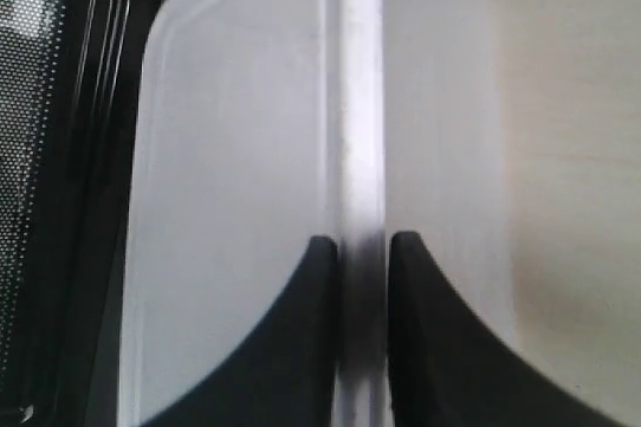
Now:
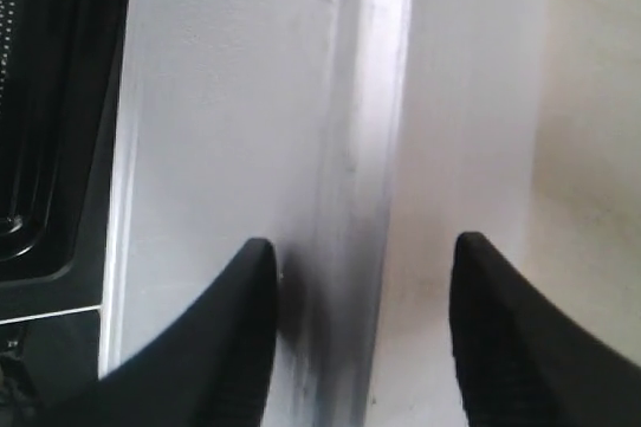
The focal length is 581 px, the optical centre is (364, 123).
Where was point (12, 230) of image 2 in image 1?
[24, 419]
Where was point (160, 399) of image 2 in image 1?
on the gripper
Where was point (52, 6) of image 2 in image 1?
[64, 199]
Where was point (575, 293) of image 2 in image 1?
hidden
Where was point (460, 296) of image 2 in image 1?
on the gripper
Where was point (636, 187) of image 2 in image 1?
[525, 271]
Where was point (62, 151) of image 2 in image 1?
[70, 332]
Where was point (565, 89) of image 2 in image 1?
[465, 202]
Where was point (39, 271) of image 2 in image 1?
out of view
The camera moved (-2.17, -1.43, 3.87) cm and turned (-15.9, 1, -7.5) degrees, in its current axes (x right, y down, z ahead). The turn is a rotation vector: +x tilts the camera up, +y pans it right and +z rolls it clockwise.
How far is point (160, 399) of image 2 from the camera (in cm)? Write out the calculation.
Same point in image 1: it moves with the camera, so can't triangulate
Depth by eye ≈ 6.5 cm
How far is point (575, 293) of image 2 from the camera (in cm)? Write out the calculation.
Same point in image 1: hidden, so can't triangulate
Depth by eye ≈ 14.1 cm
